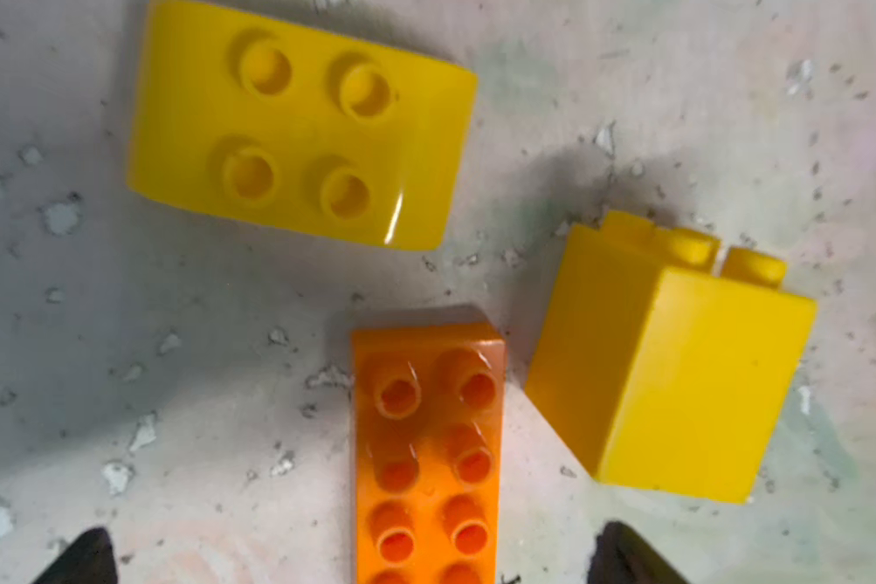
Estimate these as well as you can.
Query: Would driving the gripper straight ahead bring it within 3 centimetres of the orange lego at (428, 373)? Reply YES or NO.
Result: YES.
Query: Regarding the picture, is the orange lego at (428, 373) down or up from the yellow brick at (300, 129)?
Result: down
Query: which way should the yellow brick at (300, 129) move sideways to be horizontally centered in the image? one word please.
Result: right
